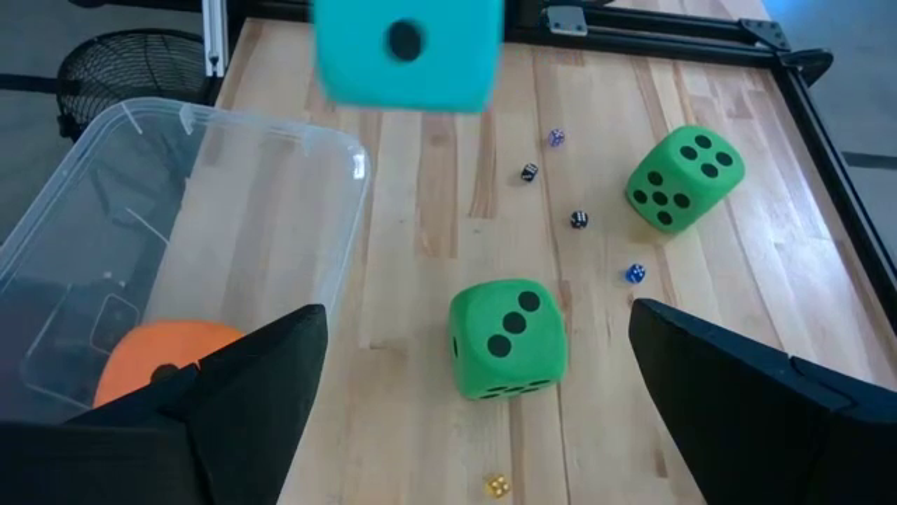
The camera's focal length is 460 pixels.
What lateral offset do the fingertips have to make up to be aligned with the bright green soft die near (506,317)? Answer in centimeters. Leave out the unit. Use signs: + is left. -3.4
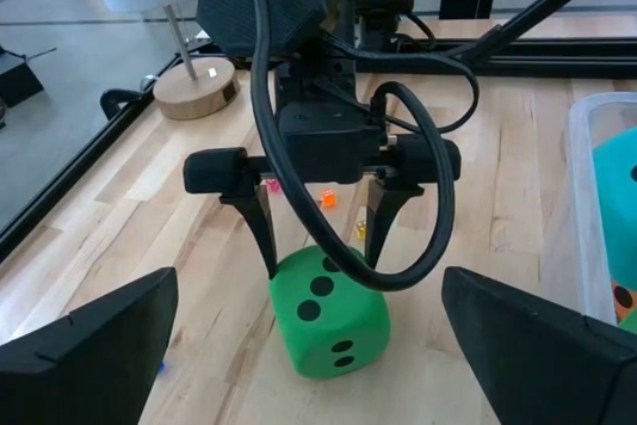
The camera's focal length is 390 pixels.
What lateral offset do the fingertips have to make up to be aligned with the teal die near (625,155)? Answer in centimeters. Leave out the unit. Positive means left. -19.2
